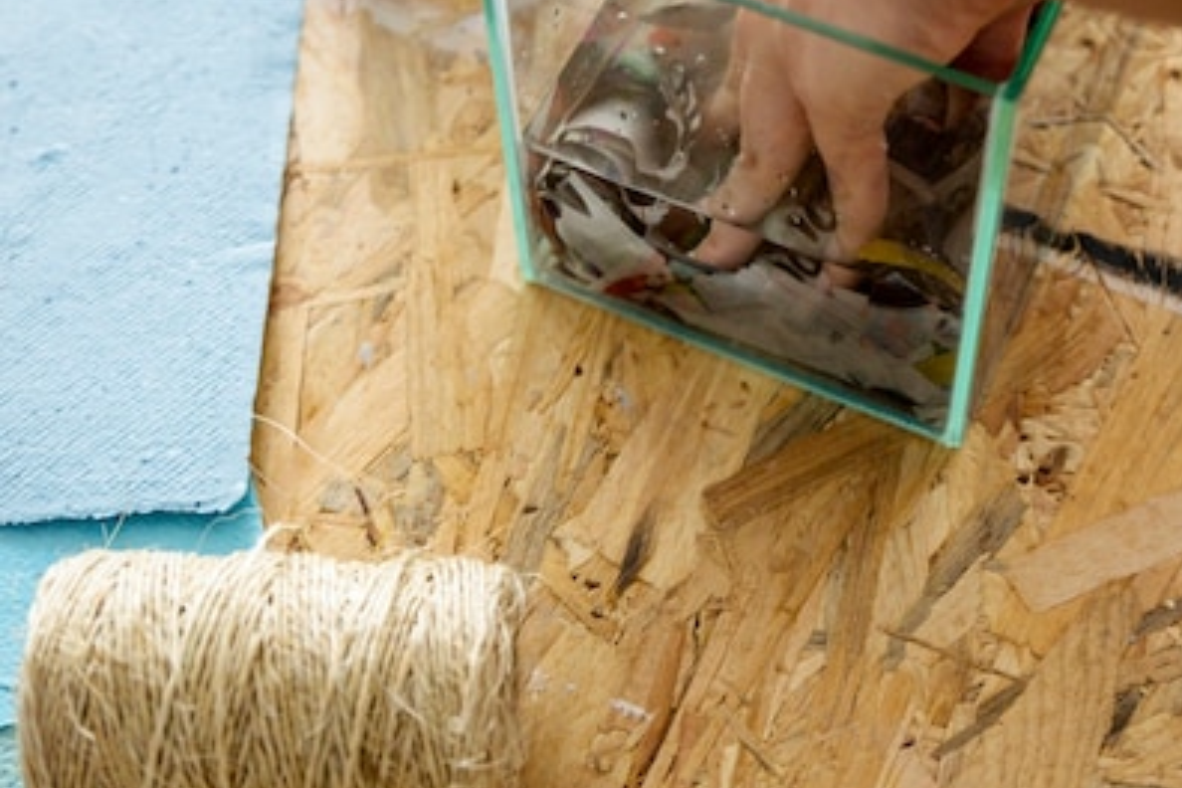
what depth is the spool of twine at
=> About 0.621m
